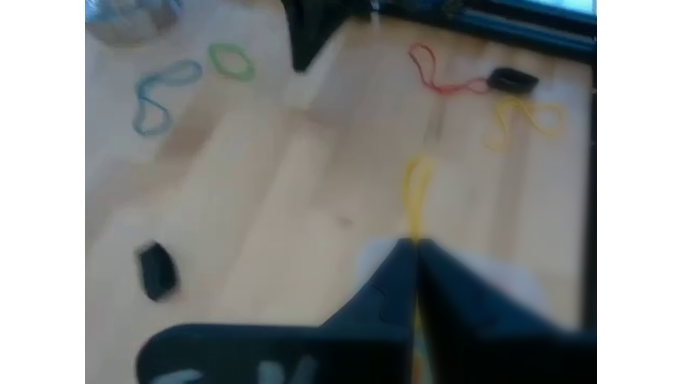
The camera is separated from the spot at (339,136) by 40cm.
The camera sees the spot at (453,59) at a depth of 45cm.
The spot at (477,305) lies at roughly 6cm from the camera.
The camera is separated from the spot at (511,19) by 46cm.
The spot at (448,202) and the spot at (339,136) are 15cm apart.
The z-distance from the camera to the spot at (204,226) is 36cm.
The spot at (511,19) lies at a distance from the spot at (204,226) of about 47cm.
